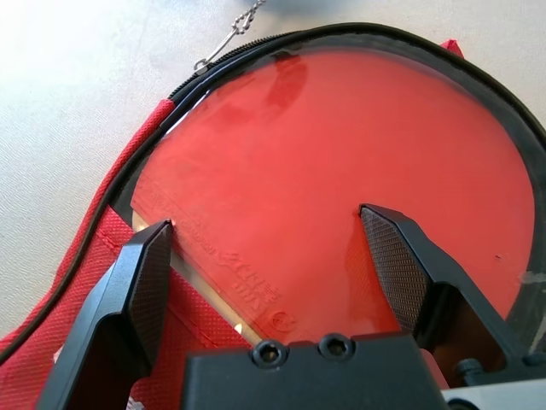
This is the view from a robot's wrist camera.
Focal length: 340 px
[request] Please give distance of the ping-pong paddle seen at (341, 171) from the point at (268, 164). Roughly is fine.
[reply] Roughly 29 millimeters in a straight line.
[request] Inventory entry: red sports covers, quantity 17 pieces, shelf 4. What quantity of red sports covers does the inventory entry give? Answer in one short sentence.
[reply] The entry gives a quantity of 17 pieces.
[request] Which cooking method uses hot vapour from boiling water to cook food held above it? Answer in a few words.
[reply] Steaming the food
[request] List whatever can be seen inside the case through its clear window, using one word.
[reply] Paddle
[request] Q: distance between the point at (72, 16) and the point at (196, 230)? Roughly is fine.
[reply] Looks like 134 millimeters.
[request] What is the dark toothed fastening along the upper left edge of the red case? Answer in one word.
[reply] Zipper
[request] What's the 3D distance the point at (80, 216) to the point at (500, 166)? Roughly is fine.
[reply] My estimate is 172 millimeters.
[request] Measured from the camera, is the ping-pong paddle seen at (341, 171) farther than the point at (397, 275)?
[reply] Yes.
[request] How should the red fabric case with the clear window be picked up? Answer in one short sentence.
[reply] Grip its fabric edge gently and avoid scratching the clear window.
